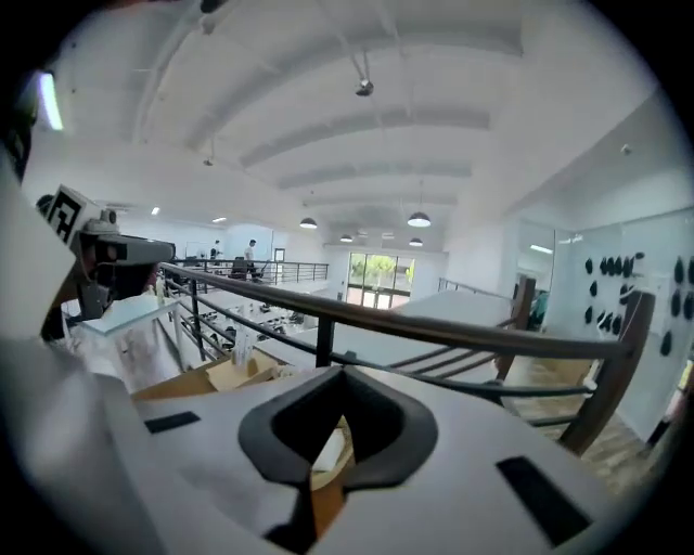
Question: What's the difference between how far the spot at pixel column 348, row 265 is and how far the spot at pixel column 223, row 152 is from the camera?
A: 4.4 m B: 6.1 m
Answer: A

Question: Determine whether the spot at pixel column 501, row 269 is positioned farther from the camera than the spot at pixel column 279, row 250.
A: Yes B: No
Answer: B

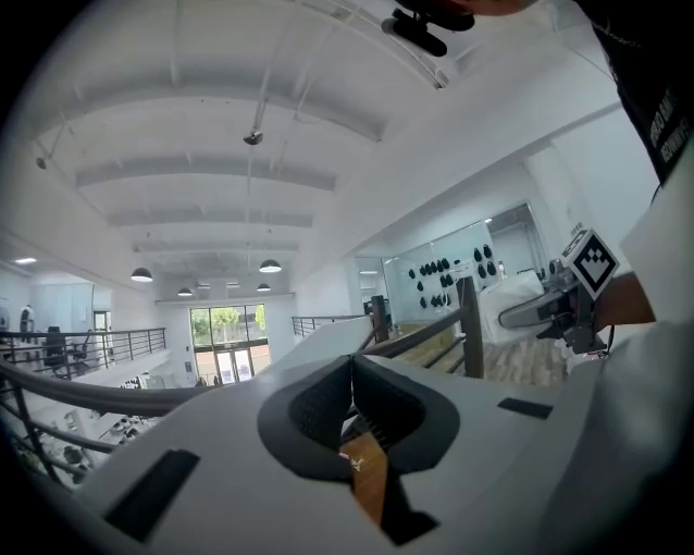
Question: What's the difference between how far the spot at pixel column 404, row 260 is and how far the spot at pixel column 338, row 246 is from the camera?
A: 2.1 m B: 0.7 m C: 1.3 m
Answer: B

Question: Determine whether the spot at pixel column 458, row 342 is positioned farther from the camera than the spot at pixel column 310, row 242.
A: Yes B: No
Answer: B

